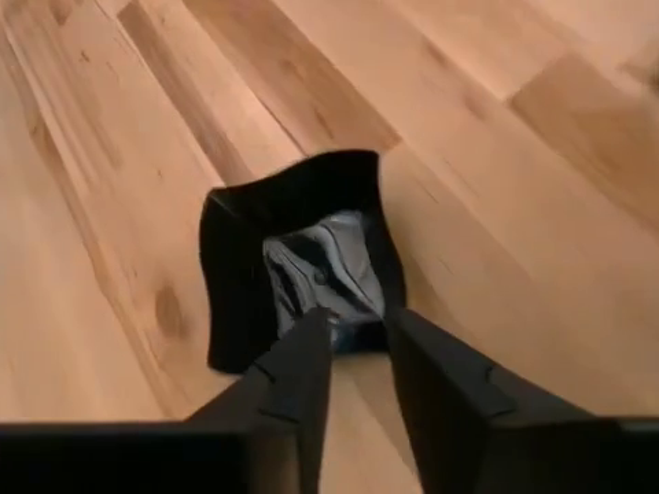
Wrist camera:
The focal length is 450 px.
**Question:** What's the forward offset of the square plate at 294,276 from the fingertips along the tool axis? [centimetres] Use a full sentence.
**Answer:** Projected onto the approach axis, the distance from the fingertips to the square plate at 294,276 comes to 7.7 cm.

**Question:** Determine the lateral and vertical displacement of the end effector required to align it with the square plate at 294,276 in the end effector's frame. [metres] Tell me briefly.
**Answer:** It's 0.023 m left and 0.022 m down.

